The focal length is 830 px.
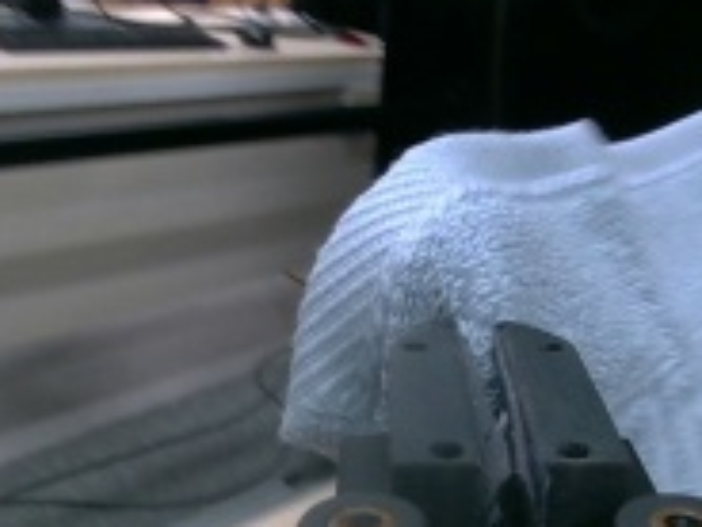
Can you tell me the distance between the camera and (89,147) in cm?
103.8

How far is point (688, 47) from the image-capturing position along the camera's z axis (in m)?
1.260

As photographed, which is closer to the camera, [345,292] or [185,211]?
[345,292]

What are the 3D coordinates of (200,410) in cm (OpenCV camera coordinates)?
(-32.6, 32.2, 180.5)

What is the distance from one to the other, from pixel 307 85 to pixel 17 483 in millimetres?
931

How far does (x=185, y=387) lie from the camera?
6.111 feet

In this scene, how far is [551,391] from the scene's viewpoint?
8.8 cm

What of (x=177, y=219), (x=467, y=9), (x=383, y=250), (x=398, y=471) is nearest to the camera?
(x=398, y=471)

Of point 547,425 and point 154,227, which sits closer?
point 547,425

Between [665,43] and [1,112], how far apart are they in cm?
101.1

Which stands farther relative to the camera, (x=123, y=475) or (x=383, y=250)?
(x=123, y=475)

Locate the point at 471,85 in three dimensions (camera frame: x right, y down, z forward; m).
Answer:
(0.192, -0.278, 1.329)

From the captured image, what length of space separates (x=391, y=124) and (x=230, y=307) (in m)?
0.692

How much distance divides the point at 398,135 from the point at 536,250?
51.57 inches

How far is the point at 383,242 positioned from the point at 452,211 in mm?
15

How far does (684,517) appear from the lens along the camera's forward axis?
0.069 metres

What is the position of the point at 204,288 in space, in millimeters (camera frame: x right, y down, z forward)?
(-319, 57, 1840)

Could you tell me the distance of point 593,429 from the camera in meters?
0.079

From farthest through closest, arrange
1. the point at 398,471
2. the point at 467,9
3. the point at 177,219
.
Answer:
1. the point at 177,219
2. the point at 467,9
3. the point at 398,471

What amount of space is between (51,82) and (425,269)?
131.6cm

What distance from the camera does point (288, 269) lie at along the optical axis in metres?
2.012

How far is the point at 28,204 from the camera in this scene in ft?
4.790

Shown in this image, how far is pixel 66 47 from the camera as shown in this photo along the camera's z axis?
4.704 feet
